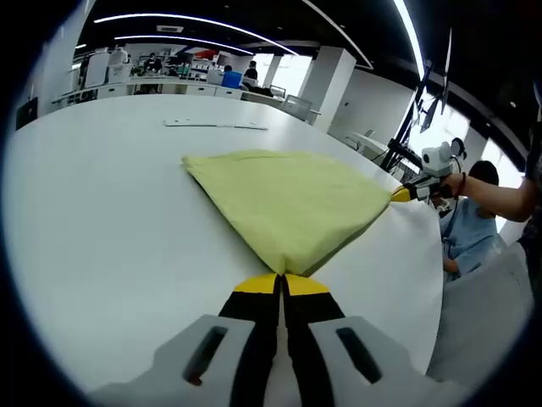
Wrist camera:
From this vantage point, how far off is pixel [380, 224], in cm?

26.3

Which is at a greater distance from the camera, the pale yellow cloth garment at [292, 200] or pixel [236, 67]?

pixel [236, 67]

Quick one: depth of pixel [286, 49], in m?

4.563

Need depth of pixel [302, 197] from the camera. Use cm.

23.6

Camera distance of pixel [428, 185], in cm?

30.1

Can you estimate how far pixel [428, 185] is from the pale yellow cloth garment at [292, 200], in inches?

13.2

